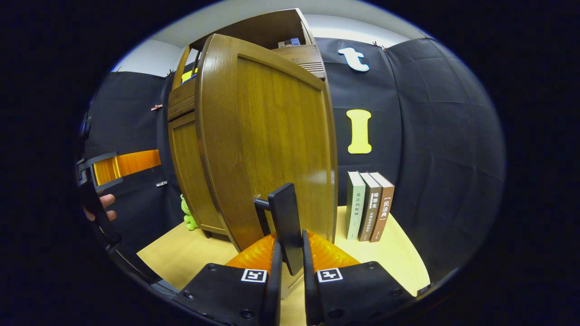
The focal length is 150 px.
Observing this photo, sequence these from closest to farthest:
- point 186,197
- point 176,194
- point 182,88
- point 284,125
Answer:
point 284,125 → point 182,88 → point 186,197 → point 176,194

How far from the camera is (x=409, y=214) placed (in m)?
0.72

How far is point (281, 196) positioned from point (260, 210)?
0.05m

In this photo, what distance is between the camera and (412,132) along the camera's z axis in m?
0.68

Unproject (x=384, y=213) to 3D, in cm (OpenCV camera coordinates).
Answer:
(31.3, 17.8, 39.0)

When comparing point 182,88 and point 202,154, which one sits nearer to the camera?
point 202,154

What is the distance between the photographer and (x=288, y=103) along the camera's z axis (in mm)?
184

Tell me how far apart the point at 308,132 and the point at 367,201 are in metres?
0.34

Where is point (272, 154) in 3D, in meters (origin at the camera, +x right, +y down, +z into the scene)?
(-0.021, -0.016, 0.165)

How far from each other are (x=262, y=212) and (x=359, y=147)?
871 millimetres

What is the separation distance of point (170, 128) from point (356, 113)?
98.4cm

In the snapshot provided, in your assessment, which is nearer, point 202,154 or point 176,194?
point 202,154

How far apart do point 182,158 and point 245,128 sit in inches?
18.01

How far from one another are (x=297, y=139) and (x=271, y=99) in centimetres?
7.7

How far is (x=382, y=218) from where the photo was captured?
1.300ft

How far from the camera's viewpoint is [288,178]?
0.19 metres

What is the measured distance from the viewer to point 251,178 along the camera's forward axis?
13.8 centimetres

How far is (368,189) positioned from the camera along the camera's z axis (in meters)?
0.41

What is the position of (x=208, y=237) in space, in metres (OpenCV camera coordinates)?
(-0.409, 0.400, 0.558)

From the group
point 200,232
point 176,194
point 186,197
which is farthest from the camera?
point 176,194

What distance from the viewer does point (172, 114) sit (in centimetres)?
37.3

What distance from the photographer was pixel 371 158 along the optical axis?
0.86 m

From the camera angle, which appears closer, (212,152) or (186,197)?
(212,152)
